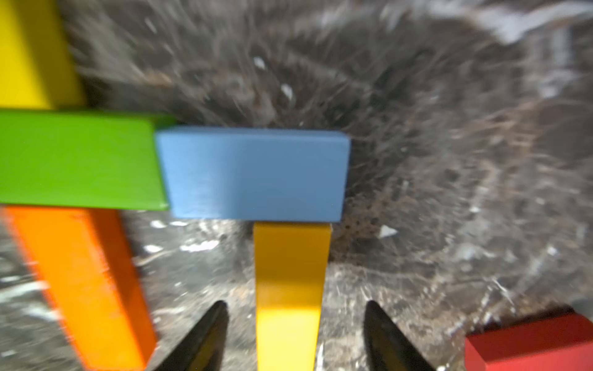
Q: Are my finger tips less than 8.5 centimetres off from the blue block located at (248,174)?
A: Yes
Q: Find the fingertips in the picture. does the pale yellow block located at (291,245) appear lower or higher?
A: In the picture, the pale yellow block located at (291,245) appears higher than the fingertips.
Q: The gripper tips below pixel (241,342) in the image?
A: No.
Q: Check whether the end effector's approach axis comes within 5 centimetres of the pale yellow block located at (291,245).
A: Yes
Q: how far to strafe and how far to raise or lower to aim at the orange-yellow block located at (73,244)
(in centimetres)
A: Shift it 9 centimetres left and 3 centimetres up.
